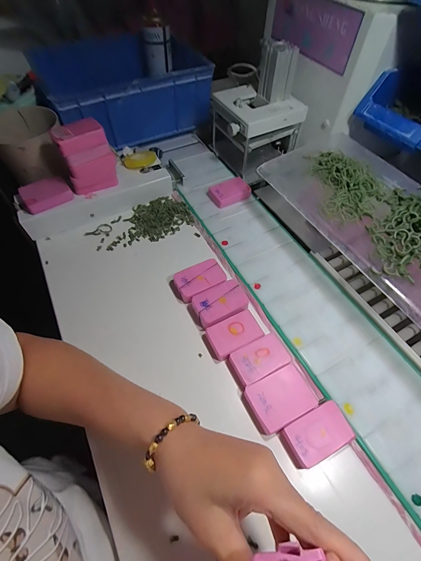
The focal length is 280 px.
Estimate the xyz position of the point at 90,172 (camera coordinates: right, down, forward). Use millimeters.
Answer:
(-190, -172, 452)

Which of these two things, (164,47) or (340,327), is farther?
(164,47)

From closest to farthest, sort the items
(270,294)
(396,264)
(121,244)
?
1. (396,264)
2. (270,294)
3. (121,244)

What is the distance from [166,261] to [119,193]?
0.151 metres

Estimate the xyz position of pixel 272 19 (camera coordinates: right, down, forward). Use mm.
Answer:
(120, -510, 557)

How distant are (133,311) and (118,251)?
0.357 ft

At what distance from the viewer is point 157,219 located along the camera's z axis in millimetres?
502

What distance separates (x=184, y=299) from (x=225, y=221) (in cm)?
17.1

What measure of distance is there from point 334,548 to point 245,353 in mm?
199

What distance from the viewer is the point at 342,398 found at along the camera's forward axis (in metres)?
0.338

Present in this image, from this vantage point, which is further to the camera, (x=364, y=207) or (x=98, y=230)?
(x=98, y=230)

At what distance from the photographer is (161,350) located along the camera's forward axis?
1.297 feet

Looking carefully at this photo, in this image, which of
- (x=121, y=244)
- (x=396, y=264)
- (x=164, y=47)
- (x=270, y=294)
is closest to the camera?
(x=396, y=264)

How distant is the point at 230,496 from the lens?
189mm

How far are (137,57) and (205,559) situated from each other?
0.972 m

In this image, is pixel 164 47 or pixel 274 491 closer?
pixel 274 491

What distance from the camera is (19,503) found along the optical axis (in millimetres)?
195

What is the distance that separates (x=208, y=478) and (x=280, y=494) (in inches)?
1.88

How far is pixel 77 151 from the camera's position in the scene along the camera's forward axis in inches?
16.35

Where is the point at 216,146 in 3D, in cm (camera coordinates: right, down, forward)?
(1.3, -29.7, 63.2)

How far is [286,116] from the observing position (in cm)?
51.1

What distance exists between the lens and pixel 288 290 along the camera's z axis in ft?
1.373

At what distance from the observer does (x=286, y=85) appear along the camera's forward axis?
20.17 inches
